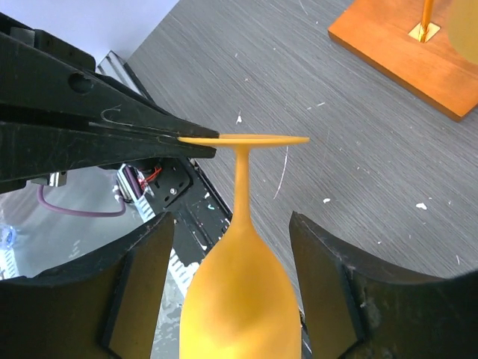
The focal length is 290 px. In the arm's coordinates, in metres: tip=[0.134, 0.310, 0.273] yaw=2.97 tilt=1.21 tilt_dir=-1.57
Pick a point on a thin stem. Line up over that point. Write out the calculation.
Thin stem: at (241, 216)
Where the gripper would land: (249, 225)
Error right in the picture ≈ -0.004 m
Error up in the picture ≈ 0.004 m
Picture right, in the arm's axes = (cos(yaw), sin(yaw)) = (cos(2.97), sin(2.97)) = (-0.985, 0.171)
Picture up, in the arm's axes = (-sin(yaw), cos(yaw)) = (-0.171, -0.985)
Move = error right * picture right + error up * picture up = -0.004 * (-0.985, 0.171) + 0.004 * (-0.171, -0.985) = (0.003, -0.005) m
Target = tip + move = (0.134, 0.310) + (0.003, -0.005) = (0.137, 0.305) m
Distance to move = sqrt(0.003^2 + (-0.005)^2) = 0.006 m
Already lined up (within 0.02 m)? 0.006 < 0.02, so yes
